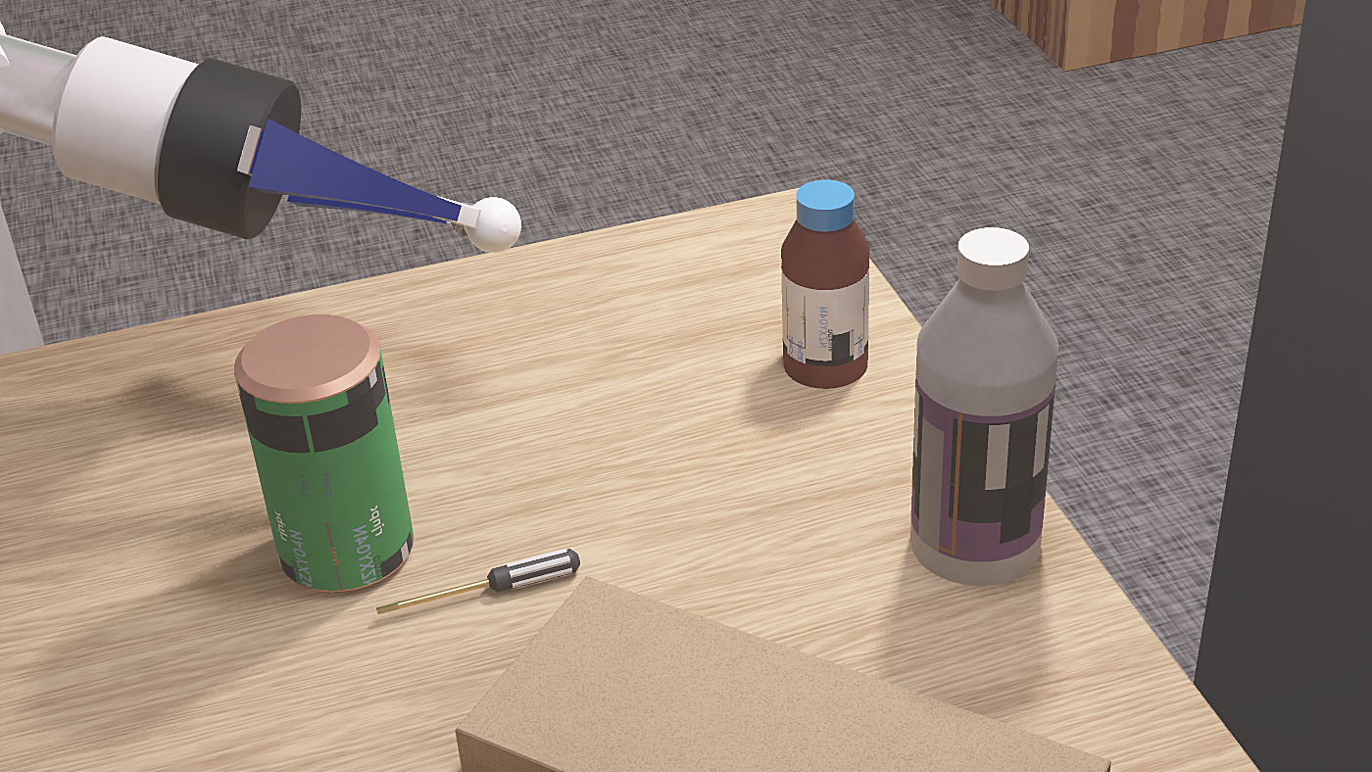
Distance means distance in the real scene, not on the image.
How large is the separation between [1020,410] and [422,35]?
214.2 centimetres

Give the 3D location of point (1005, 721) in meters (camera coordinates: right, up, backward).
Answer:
(0.139, -0.145, -0.805)

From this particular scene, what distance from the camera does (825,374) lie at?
3.272 ft

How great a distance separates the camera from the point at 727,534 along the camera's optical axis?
0.912 m

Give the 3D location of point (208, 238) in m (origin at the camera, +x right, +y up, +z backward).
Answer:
(-0.609, 0.188, -2.371)

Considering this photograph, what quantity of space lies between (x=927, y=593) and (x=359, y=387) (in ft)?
0.918

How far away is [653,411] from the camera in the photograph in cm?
99.4

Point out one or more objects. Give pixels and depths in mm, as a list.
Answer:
- bulb (493, 225): 911 mm
- screwdriver (507, 577): 879 mm

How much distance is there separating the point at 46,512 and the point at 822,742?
0.433 meters

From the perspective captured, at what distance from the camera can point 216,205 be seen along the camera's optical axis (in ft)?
2.977

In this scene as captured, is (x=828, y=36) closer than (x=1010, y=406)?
No

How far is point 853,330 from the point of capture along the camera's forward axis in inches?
38.79

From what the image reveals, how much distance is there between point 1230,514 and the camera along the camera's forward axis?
148.2 centimetres

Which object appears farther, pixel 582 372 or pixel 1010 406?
pixel 582 372

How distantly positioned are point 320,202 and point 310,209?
149.4 cm

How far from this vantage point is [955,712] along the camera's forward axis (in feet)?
2.542

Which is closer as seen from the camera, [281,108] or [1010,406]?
[1010,406]

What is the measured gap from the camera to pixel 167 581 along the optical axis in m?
0.903
